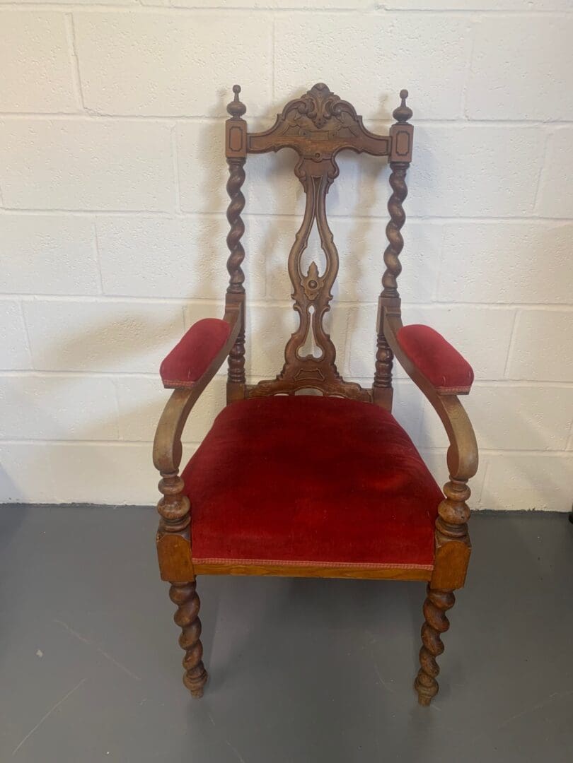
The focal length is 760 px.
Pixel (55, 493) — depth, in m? 2.33m
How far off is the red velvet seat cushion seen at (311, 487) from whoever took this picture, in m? 1.51m
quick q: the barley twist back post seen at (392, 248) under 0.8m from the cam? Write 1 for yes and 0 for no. 0
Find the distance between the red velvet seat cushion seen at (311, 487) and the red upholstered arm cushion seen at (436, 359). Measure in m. 0.35m
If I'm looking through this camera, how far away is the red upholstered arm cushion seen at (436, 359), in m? 1.49m
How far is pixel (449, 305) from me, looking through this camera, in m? 2.07m
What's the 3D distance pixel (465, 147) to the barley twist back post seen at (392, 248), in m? 0.33m
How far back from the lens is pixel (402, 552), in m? 1.48m
